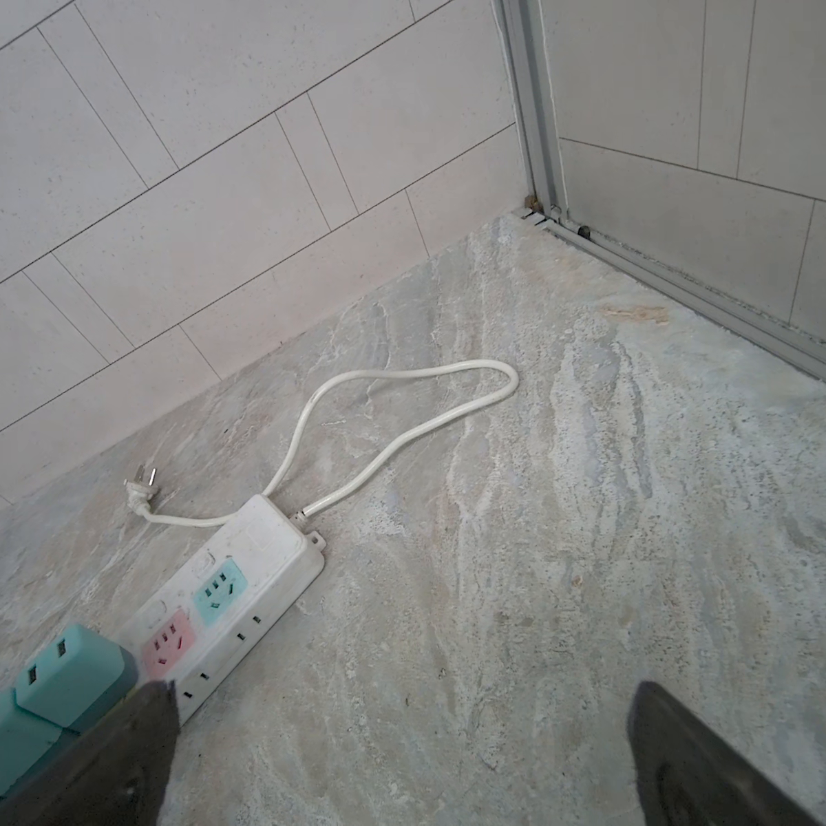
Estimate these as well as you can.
Question: Which way is the power strip at column 233, row 589 from the fingertips, left or right, and how far? [meters]
Answer: left by 0.110m

Question: L/R offset to the teal plug at column 81, row 672 from the tips? [meters]
Answer: left by 0.182m

Question: Is the teal plug at column 81, row 672 still farther away than 0.05m along the line the tool tip is pointing? Return a boolean.
Answer: true

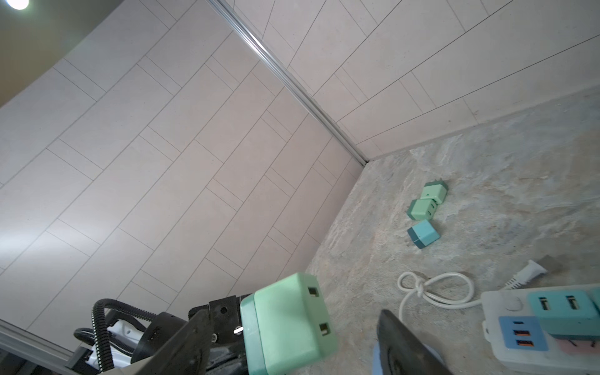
Question: Which way is the power strip from the fingertips, left or right, and how far? [meters]
Answer: right by 0.266m

Question: Is the power strip still farther away than 0.15m along the line the tool tip is pointing? Return a boolean.
Answer: false

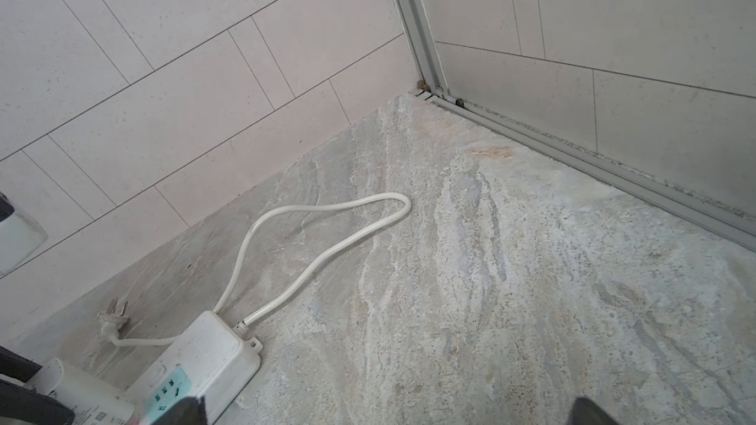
Question: Which way is the long white power strip at column 206, row 365 from the fingertips, left or right, and how far? [meters]
Answer: left by 0.142m

Question: Is the long white power strip at column 206, row 365 still farther away than 0.4m along the line the tool tip is pointing? Return a boolean.
Answer: false

